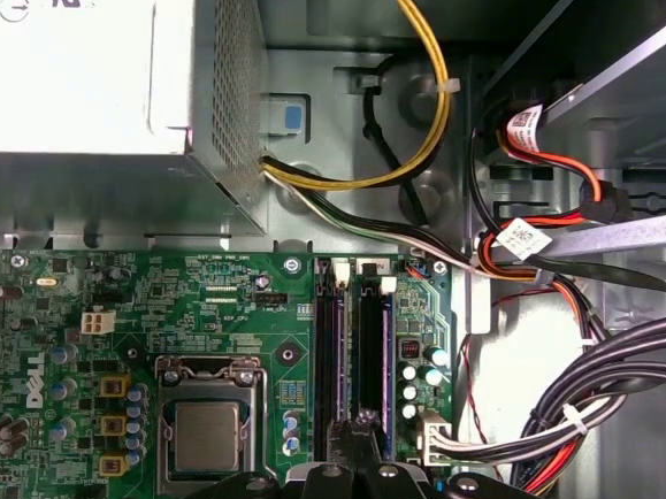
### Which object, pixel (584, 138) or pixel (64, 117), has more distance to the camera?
It would be pixel (584, 138).

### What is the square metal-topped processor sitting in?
A socket on the green circuit board

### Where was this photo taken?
It was taken looking into an open desktop computer case.

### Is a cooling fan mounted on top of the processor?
No, the top of the processor is bare.

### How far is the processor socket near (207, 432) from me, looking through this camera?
The depth is 0.209 m.

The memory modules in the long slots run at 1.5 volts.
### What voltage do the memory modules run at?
They run at 1.5 volts.

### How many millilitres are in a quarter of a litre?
250 millilitres

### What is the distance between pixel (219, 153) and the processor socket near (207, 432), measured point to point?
About 0.151 m apart.

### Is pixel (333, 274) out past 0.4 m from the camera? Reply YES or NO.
NO

